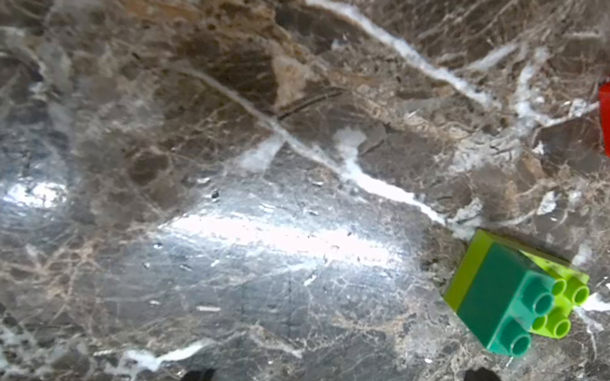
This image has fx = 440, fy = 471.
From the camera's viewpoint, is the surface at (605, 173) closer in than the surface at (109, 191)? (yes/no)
no
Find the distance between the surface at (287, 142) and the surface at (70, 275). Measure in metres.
Somewhere around 0.072 m.
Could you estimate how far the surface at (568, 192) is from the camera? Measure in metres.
Close to 0.180 m.
